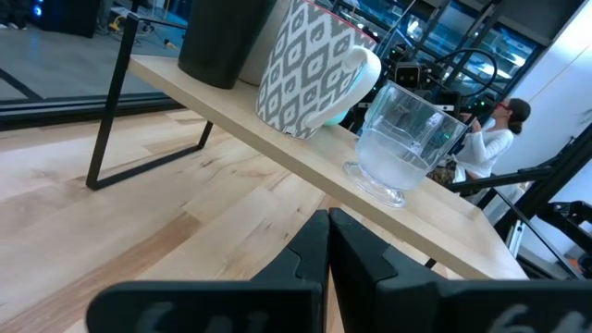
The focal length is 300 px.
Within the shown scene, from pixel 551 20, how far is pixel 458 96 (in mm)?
4632

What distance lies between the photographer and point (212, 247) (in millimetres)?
321

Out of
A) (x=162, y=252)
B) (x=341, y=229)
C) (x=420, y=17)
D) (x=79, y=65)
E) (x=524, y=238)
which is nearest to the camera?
(x=341, y=229)

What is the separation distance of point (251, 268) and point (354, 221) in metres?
0.256

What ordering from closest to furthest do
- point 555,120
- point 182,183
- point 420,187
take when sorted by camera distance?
point 420,187
point 182,183
point 555,120

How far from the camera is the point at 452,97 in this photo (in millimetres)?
539

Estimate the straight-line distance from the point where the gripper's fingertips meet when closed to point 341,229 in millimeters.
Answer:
24

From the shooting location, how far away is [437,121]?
215 mm

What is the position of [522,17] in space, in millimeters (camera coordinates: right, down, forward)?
(3034, -2072, 4029)

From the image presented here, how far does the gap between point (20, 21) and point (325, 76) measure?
3.635 m

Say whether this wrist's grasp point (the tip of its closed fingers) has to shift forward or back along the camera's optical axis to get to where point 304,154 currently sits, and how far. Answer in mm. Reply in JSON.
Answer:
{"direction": "forward", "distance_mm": 149}

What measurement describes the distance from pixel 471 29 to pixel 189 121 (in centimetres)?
530.4

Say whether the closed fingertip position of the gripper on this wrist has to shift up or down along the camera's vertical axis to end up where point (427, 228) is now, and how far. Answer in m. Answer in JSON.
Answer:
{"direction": "down", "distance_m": 0.030}

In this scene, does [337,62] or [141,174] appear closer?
[337,62]

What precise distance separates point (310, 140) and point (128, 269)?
199mm

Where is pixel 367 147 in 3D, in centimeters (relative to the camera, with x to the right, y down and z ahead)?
(5.7, -1.8, 24.8)

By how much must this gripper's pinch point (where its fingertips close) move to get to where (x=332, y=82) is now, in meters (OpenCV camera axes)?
(0.018, -0.091, 0.138)

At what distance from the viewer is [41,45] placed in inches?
95.42

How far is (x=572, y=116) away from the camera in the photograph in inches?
120.53

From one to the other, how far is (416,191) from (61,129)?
423 mm

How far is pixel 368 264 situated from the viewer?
6.5 centimetres

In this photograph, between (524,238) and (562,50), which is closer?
(524,238)

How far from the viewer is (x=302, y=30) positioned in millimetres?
234

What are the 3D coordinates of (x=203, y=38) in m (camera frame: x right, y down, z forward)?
(-0.087, -0.120, 0.273)

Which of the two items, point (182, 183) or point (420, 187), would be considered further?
point (182, 183)

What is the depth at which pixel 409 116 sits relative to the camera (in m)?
0.221

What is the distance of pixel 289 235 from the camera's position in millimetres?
403
